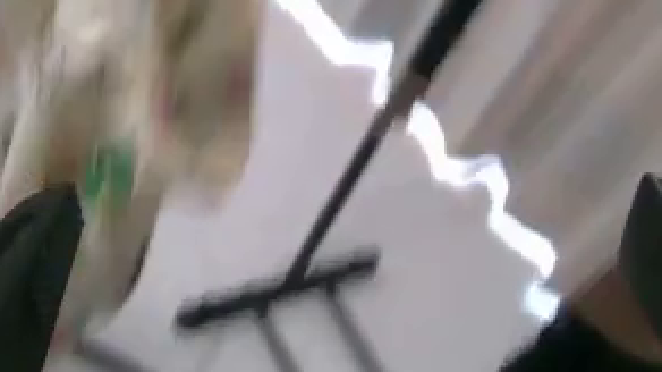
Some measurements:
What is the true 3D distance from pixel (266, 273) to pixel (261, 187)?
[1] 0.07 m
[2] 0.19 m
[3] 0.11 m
[2] 0.19 m
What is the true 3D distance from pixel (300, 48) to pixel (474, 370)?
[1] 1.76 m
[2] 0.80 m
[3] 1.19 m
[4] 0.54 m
[2] 0.80 m
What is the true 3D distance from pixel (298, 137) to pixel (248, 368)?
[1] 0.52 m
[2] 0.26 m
[1] 0.52 m
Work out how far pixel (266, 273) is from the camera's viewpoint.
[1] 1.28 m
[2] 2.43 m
[1] 1.28 m
